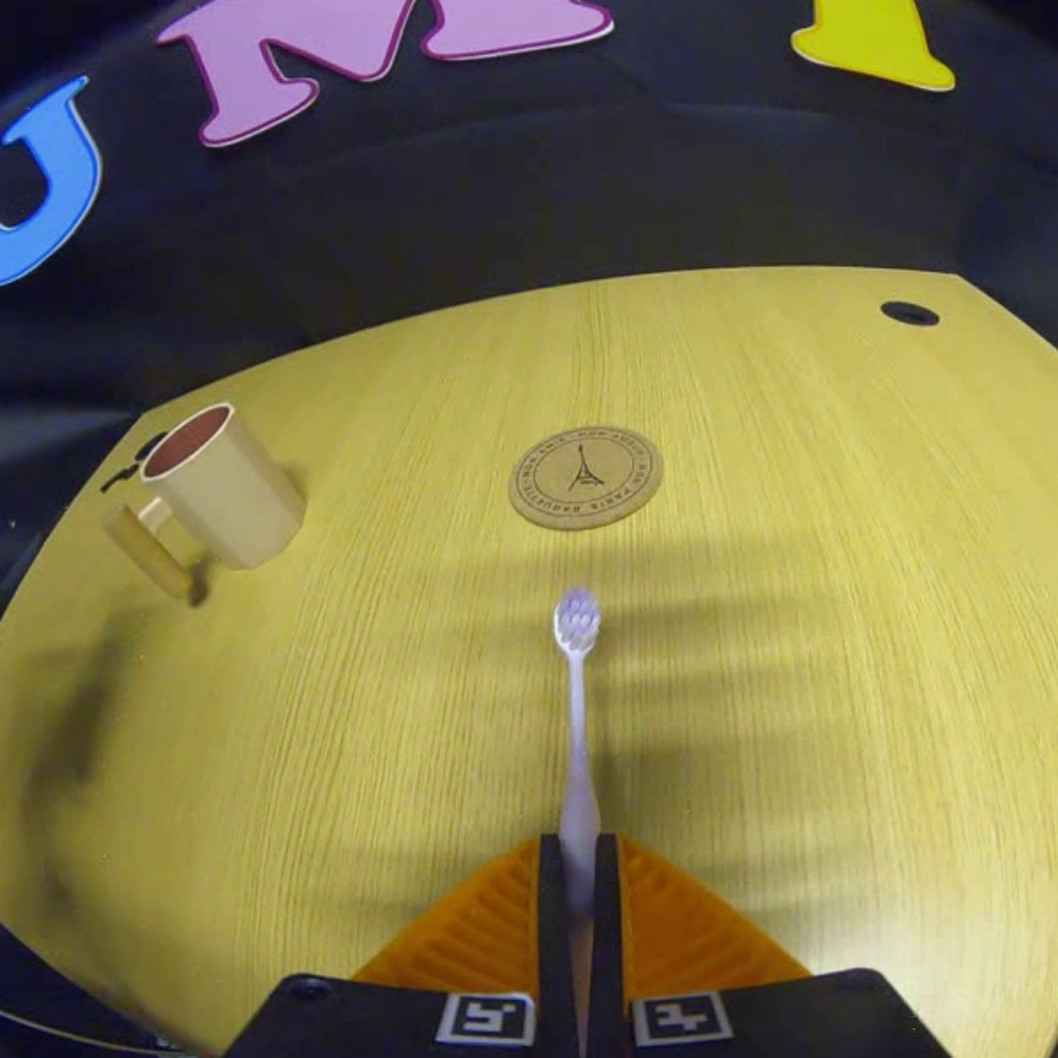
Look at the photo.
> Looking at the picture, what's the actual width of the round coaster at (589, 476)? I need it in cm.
roughly 8.5 centimetres
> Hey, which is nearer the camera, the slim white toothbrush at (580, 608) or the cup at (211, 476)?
It's the slim white toothbrush.
